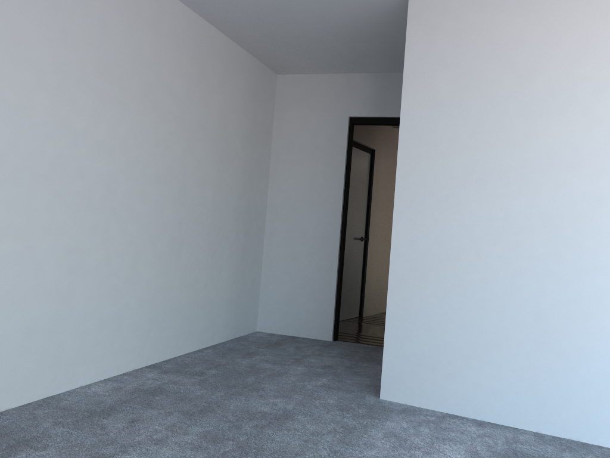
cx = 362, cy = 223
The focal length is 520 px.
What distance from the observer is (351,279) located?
246 inches

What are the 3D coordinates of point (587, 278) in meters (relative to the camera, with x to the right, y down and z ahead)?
(1.17, 0.28, 2.73)

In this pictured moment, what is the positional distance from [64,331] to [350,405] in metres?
1.63

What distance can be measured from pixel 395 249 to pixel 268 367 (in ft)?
4.37

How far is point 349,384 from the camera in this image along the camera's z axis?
3.45 meters

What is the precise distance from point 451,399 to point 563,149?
1530 mm

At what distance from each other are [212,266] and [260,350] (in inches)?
30.7

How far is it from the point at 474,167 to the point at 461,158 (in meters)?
0.10

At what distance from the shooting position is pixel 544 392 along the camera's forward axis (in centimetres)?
279

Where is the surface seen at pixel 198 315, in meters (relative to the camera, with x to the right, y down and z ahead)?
(-1.28, 0.71, 4.08)

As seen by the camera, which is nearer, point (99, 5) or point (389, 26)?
point (99, 5)

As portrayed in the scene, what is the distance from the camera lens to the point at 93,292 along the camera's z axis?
119 inches

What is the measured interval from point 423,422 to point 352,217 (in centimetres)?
361

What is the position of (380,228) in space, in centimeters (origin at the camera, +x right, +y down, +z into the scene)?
(23, 6, 684)

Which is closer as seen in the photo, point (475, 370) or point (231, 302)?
point (475, 370)

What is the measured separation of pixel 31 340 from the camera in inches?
104

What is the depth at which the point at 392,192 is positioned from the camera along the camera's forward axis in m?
7.17

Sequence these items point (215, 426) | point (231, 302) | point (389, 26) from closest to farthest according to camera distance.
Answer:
point (215, 426), point (389, 26), point (231, 302)

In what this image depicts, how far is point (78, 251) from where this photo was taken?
2.91 m

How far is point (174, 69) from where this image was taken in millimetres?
3605

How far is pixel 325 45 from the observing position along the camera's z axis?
425cm

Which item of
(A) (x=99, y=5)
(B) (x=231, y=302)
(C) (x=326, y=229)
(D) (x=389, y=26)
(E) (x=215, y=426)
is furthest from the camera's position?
(C) (x=326, y=229)

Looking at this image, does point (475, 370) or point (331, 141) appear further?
point (331, 141)
